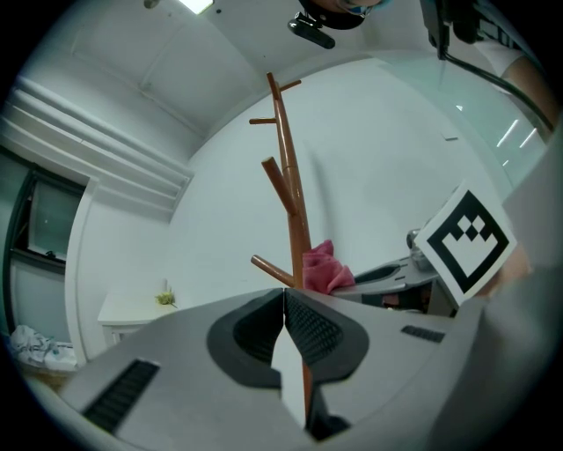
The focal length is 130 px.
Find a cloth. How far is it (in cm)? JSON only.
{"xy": [325, 266], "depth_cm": 16.1}
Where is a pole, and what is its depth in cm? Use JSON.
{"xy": [290, 203], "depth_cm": 19.0}
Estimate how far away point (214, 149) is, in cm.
117.7
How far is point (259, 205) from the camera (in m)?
0.63
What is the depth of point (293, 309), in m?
0.09
